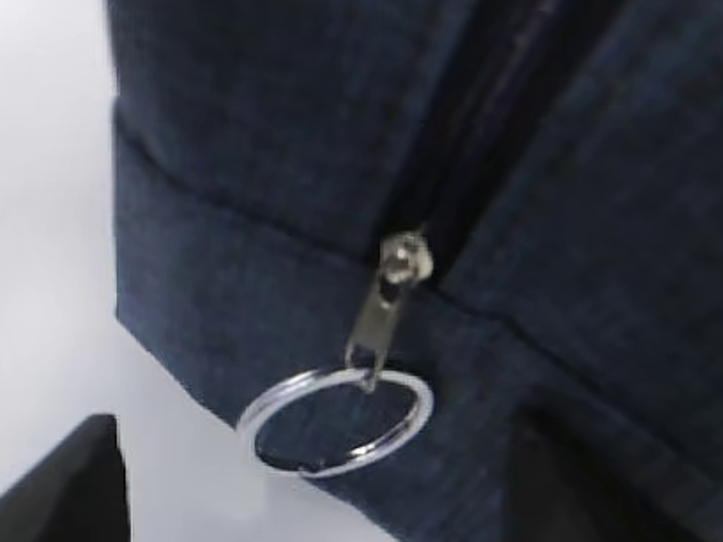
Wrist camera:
Query: Need depth of the spot at x=9, y=83 from the camera. (Unit: centimetres) Leave out the unit.
Result: 25.4
Query: What's the distance to the spot at x=718, y=60 from the camera position in centimetres? Leave out the unit.
Result: 7.4
Query: How far does the camera sit from the spot at x=308, y=320 in centimetres? Leave out the unit.
Result: 13.0
Query: How much distance separates the camera from the spot at x=660, y=403 in centimetres? Leave out the unit.
Result: 10.8
Query: closer to camera: the spot at x=446, y=539 or the spot at x=271, y=108?
Result: spot at x=271, y=108
Query: the camera and the spot at x=672, y=399 more than 4.3 cm apart?
Result: Yes.
Query: What's the as-the-crow-flies distance from the spot at x=718, y=60 to the spot at x=446, y=539 in centimetres? Leave out the unit.
Result: 11.5
